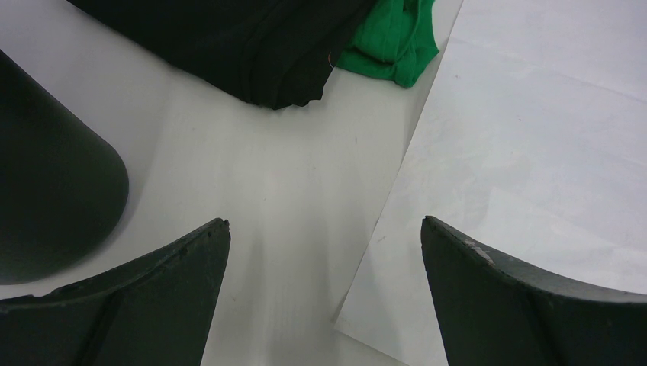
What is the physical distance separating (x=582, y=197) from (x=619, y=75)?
13.6 centimetres

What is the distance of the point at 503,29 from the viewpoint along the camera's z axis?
295mm

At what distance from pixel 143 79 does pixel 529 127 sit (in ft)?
0.96

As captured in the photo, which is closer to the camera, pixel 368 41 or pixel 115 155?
pixel 115 155

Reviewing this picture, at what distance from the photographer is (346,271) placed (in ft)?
0.63

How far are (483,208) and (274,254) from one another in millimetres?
135

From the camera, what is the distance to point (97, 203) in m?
0.18

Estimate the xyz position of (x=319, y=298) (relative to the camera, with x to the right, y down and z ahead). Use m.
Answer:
(-0.005, 0.064, 0.184)

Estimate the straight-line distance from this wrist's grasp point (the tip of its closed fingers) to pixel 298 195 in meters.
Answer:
0.07

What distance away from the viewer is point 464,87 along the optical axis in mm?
257

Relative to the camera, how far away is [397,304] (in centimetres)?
18.4

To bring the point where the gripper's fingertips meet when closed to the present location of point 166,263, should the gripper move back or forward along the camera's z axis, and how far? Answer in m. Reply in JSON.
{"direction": "back", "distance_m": 0.057}

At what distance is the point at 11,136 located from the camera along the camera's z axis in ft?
0.43

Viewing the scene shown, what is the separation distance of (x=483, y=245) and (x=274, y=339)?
121 mm

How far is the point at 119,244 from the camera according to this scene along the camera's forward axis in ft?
0.63

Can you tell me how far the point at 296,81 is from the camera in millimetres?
219

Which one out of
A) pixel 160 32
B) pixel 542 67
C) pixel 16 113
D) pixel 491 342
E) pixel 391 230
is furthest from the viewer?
pixel 542 67

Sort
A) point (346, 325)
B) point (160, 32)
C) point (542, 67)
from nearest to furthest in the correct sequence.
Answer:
point (346, 325) < point (160, 32) < point (542, 67)

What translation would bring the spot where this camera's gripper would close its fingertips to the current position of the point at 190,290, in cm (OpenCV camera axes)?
(-4.2, 1.5, -4.4)

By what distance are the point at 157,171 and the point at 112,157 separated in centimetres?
2.6

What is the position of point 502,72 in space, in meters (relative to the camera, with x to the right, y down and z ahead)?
(0.142, -0.091, 0.268)

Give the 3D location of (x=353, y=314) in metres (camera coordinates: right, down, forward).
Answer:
(0.014, 0.072, 0.181)

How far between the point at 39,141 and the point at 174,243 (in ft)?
0.30

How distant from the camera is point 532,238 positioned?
0.20 metres

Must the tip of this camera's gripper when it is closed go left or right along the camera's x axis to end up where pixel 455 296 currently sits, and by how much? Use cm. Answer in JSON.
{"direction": "right", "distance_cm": 4.4}

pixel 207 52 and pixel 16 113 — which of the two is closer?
pixel 16 113

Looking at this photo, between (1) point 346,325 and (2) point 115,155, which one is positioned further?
(2) point 115,155
